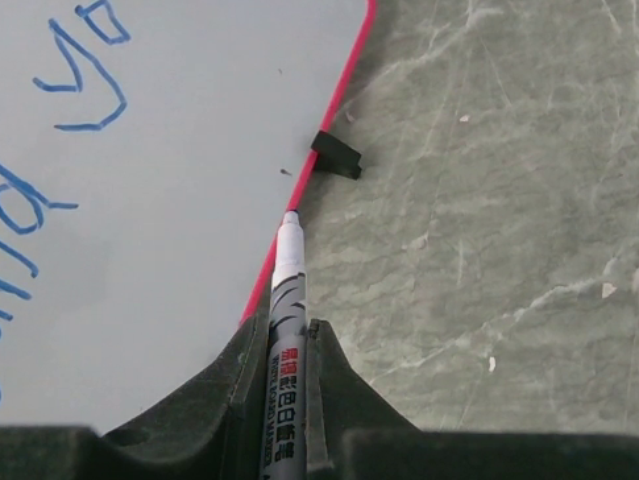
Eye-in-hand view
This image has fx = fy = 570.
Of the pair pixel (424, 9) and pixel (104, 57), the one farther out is pixel (424, 9).
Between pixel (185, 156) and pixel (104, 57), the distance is 6.7 cm.
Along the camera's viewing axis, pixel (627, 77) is 34.1 cm out.
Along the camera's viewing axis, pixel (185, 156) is 33.4 cm out.
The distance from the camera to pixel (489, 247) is 33.9 cm.
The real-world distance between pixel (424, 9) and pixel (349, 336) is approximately 23.0 cm.
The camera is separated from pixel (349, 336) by 35.1 cm.
